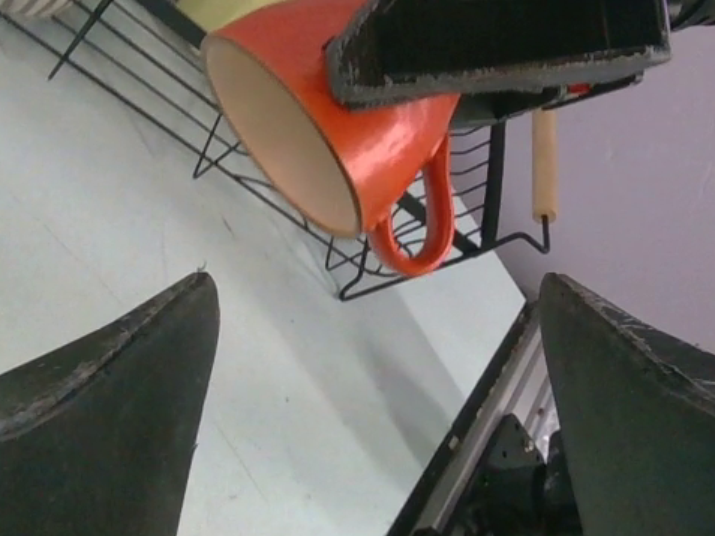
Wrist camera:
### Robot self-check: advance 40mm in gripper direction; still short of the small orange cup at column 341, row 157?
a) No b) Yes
a) No

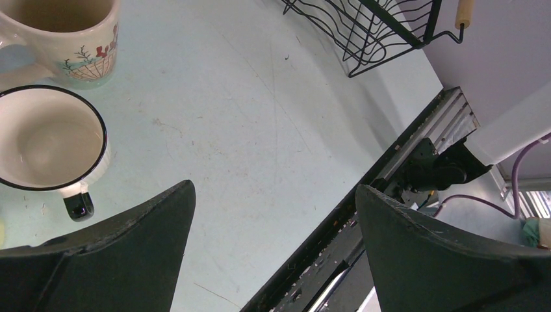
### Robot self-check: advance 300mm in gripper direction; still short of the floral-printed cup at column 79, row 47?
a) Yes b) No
b) No

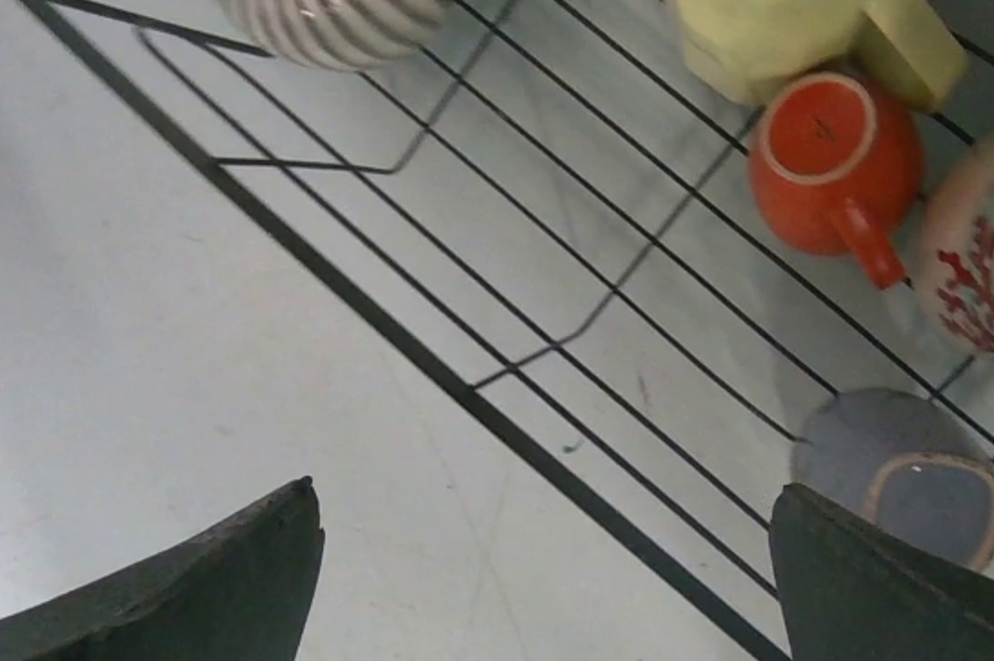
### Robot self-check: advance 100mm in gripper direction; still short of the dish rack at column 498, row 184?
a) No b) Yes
b) Yes

